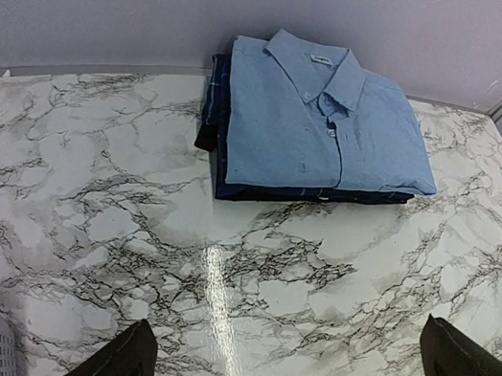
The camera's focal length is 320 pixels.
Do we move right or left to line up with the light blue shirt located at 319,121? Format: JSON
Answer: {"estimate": "right"}
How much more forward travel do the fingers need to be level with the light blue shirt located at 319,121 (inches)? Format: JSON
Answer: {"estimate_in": 12.2}
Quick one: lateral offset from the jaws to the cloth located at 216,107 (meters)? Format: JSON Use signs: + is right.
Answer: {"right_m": -0.087}
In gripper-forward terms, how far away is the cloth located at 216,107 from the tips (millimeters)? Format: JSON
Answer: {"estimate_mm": 325}
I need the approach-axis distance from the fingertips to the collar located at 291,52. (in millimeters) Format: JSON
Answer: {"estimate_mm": 376}
